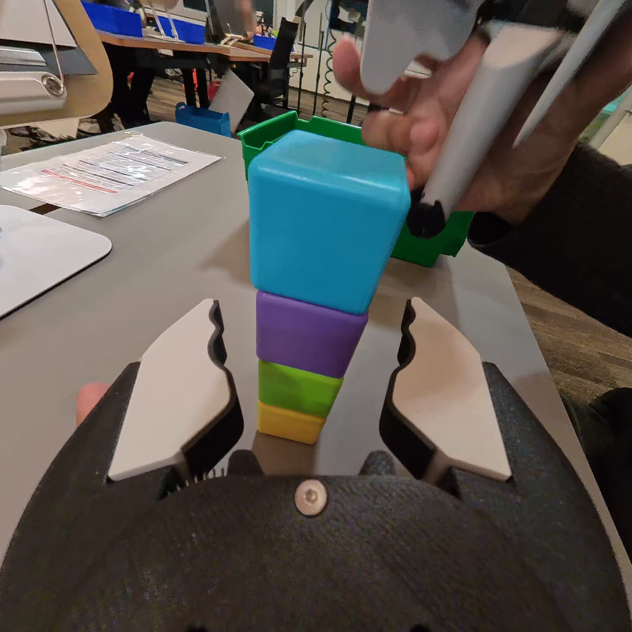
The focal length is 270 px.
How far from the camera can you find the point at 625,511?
0.213 metres

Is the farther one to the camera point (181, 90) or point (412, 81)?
point (181, 90)

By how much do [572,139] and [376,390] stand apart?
0.197 meters

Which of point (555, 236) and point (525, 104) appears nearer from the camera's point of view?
point (525, 104)

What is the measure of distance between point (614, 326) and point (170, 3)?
2.981 m

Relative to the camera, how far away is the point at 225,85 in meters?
2.554

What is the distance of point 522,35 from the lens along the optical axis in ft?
0.407

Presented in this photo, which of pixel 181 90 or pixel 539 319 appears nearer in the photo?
pixel 539 319

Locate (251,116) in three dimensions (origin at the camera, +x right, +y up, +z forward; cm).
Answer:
(-81.7, 253.9, 339.5)

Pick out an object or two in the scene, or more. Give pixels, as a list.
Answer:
- green plastic bin (432, 242)

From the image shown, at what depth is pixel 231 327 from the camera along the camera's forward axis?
241 mm

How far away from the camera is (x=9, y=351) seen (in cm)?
19.3

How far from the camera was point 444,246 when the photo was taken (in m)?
0.338

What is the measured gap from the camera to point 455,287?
34.3 centimetres

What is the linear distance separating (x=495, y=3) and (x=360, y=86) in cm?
6.9

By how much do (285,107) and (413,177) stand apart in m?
5.417

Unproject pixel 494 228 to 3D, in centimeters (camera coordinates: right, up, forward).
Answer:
(17.2, 8.5, 25.8)

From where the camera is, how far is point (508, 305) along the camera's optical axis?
0.336 m
